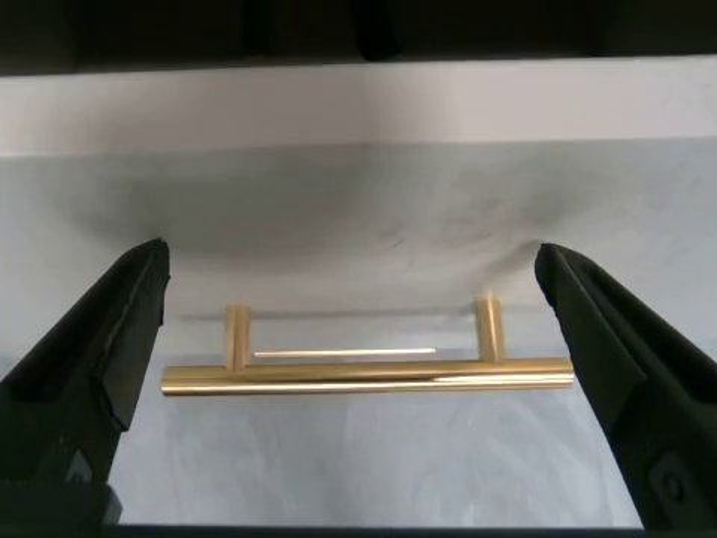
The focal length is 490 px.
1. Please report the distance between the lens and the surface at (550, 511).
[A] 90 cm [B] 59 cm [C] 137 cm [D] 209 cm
[B]
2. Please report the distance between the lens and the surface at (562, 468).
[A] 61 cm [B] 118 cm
[A]
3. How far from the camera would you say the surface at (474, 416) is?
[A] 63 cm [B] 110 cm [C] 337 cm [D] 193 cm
[A]
